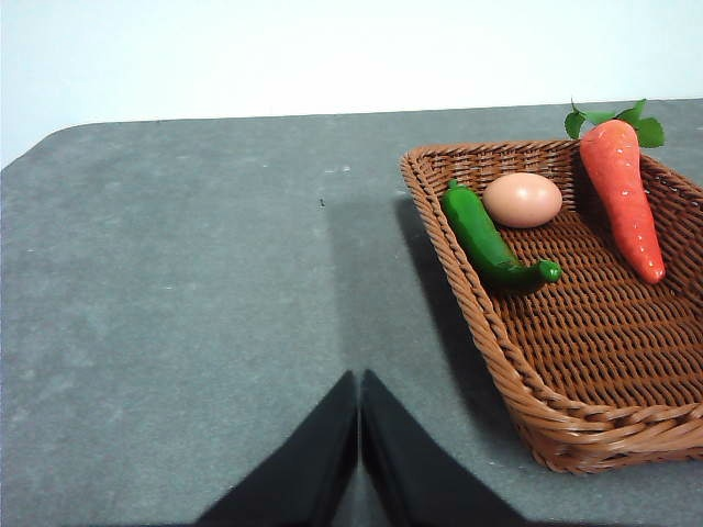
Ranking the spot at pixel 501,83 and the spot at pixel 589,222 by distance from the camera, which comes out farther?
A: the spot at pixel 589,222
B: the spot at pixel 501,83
B
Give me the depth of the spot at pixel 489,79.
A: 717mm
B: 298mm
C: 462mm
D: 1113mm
A
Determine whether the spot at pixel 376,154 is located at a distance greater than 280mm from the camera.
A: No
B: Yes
B
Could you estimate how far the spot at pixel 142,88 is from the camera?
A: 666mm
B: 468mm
A
